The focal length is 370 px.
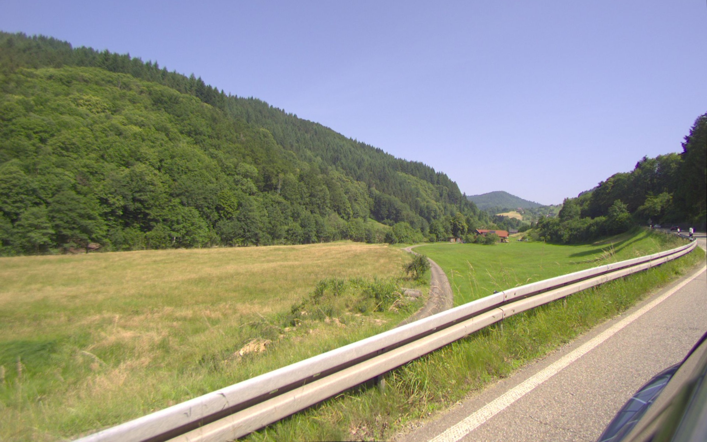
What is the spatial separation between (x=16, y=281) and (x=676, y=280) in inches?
2677

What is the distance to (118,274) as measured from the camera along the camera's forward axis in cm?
5880

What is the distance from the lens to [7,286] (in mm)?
47478

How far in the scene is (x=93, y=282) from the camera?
51.8m

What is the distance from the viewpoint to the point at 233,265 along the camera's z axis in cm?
7133

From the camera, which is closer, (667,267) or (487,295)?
(667,267)

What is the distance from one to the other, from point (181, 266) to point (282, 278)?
2619 cm

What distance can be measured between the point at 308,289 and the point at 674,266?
44.7m

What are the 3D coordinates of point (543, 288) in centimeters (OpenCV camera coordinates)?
(2286, 807, 4294)

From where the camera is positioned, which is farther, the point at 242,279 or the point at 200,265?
the point at 200,265

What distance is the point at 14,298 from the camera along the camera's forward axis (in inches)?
1550

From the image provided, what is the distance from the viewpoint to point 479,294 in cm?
4355

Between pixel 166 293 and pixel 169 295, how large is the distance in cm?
84

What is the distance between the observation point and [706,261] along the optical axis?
49.6 ft

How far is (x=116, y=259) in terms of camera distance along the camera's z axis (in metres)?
75.9

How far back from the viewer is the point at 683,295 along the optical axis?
309 inches

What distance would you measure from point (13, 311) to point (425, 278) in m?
54.0

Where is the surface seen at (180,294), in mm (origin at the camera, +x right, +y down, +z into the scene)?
(-19334, 8604, 41982)

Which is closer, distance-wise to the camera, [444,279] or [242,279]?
[242,279]

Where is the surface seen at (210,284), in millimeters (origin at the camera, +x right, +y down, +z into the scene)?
(-18164, 8548, 48067)

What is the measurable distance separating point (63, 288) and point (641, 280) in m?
54.7

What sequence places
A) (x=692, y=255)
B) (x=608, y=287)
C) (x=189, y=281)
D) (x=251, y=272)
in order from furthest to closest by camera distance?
(x=251, y=272) > (x=189, y=281) > (x=692, y=255) > (x=608, y=287)

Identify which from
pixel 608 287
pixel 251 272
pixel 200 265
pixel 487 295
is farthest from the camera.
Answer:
pixel 200 265
